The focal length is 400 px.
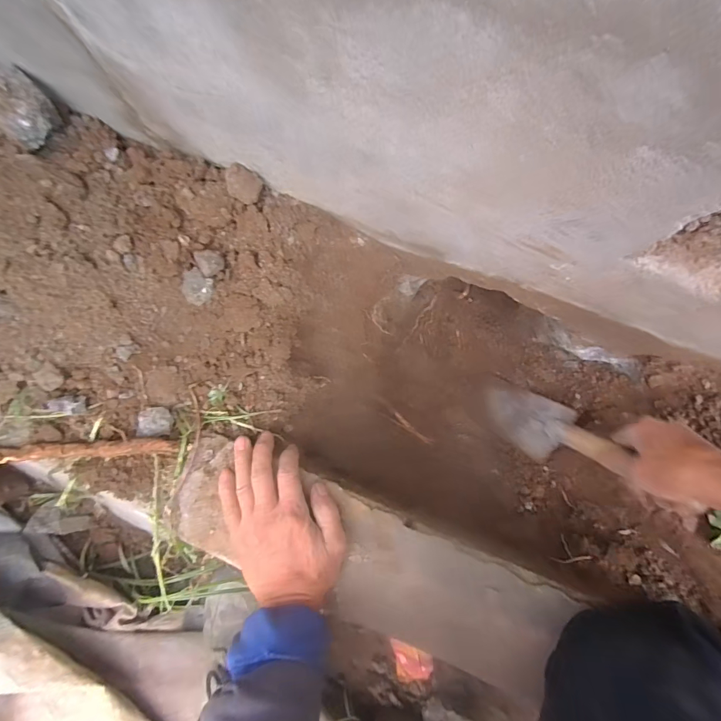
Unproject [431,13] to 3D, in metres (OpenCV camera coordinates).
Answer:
(0.031, -0.151, 0.169)

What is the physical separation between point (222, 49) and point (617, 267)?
0.330 meters

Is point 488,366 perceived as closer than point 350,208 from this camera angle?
No

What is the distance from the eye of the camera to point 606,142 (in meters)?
0.205

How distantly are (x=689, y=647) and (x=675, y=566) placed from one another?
8.28 inches

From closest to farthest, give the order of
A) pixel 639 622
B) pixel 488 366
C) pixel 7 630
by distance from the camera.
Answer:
pixel 639 622 < pixel 7 630 < pixel 488 366

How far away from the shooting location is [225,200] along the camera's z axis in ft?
1.360

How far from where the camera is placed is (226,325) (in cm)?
42.8

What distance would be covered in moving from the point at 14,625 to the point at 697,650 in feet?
1.955

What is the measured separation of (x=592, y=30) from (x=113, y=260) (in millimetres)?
427

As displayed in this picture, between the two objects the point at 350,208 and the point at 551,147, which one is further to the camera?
the point at 350,208

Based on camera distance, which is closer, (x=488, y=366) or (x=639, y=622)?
(x=639, y=622)

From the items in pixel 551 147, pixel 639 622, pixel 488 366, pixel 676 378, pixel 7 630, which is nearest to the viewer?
pixel 551 147

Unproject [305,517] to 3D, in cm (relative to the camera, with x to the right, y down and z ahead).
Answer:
(-5.3, 14.6, 37.4)

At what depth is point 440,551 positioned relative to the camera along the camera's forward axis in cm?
40.2

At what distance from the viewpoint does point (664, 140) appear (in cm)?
19.1

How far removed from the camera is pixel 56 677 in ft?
1.318

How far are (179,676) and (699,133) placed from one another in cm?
69.0

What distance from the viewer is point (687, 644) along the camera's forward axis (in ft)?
0.949

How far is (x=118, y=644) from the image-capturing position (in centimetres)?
46.6

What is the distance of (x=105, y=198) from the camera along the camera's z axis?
411 mm

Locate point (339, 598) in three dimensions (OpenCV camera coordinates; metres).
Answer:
(-0.022, 0.235, 0.399)

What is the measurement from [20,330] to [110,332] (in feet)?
0.270
